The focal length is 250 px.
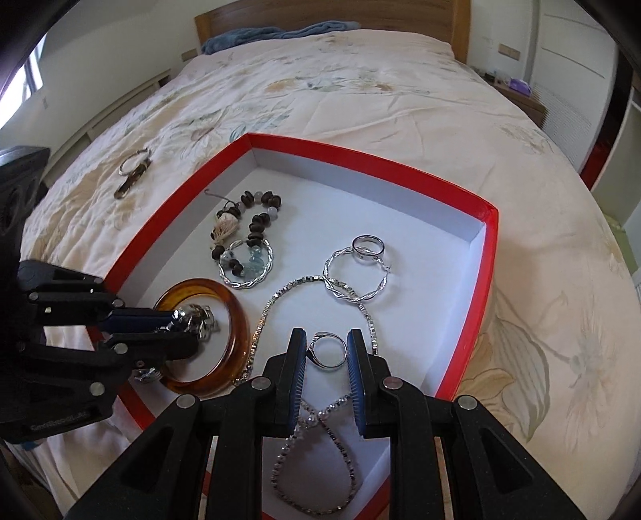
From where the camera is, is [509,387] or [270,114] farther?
[270,114]

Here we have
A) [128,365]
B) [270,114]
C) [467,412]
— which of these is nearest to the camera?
[467,412]

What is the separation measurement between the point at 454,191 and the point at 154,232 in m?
0.21

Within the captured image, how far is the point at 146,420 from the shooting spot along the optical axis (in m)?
0.10

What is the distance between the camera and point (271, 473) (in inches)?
3.73

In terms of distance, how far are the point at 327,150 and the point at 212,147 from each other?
0.17 m

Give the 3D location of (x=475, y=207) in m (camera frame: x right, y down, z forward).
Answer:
(0.093, -0.041, 0.130)

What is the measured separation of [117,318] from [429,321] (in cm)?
17.6

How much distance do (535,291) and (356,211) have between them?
13.8 cm

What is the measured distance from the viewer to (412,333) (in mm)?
127

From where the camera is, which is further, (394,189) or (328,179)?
(328,179)

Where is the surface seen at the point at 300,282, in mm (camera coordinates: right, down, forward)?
(-16, 6, 148)

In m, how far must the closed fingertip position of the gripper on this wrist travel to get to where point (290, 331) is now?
0.02

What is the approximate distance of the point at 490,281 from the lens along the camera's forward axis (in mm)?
98

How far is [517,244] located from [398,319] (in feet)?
0.34

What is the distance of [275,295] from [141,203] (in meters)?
0.22

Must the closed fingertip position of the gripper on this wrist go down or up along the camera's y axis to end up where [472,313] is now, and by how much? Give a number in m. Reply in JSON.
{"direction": "up", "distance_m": 0.018}

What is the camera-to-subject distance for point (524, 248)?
0.13 metres

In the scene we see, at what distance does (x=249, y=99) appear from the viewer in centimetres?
34.2

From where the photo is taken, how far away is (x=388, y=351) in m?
0.12

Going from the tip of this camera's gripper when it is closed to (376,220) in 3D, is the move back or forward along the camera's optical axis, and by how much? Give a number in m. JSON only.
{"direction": "forward", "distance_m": 0.037}

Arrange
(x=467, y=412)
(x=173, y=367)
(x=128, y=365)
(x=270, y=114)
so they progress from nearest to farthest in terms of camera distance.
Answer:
(x=467, y=412) < (x=128, y=365) < (x=173, y=367) < (x=270, y=114)

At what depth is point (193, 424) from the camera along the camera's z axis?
5.6cm

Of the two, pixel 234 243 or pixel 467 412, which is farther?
pixel 234 243

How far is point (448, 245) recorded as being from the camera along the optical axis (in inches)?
5.94

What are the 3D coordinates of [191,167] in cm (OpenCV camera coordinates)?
(-15.3, -12.0, 23.3)

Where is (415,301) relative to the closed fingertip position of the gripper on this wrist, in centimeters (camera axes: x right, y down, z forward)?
(5.1, -2.0, 0.7)
